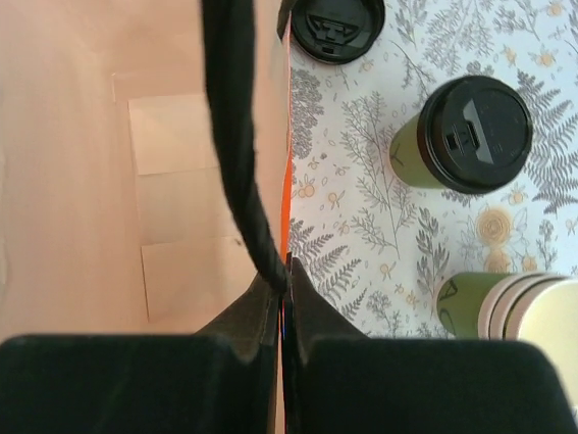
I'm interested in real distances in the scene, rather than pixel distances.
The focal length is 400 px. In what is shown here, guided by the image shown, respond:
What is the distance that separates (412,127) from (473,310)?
157 millimetres

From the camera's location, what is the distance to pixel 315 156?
39.4 cm

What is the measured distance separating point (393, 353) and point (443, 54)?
1.478ft

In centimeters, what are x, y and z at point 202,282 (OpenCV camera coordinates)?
(-8.0, 6.0, 36.8)

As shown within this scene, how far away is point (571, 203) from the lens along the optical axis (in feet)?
1.43

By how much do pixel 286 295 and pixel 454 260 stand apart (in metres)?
0.35

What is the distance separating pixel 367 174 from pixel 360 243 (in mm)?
70

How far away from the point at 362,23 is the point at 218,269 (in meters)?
0.27

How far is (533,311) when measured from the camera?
0.27m

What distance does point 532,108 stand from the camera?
430 mm

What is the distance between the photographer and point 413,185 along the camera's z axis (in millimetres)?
384

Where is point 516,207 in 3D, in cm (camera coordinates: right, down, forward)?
(24.2, -1.0, 42.5)

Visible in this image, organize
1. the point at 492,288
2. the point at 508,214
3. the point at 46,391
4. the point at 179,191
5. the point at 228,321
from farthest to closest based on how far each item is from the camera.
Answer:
the point at 508,214 > the point at 179,191 > the point at 492,288 > the point at 228,321 > the point at 46,391

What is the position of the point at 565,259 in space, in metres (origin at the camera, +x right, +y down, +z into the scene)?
(0.300, 0.046, 0.432)

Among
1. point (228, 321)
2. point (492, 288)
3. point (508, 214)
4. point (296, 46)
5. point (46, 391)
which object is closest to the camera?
point (46, 391)

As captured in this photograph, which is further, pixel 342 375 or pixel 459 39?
pixel 459 39

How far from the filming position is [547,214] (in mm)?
430

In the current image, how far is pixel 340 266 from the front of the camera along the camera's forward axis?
0.40 m

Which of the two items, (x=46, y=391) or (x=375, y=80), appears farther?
(x=375, y=80)

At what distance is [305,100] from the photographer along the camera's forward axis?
0.39 meters

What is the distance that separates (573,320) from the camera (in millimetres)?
273

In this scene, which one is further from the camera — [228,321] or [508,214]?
[508,214]

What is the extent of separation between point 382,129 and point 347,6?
4.82 inches
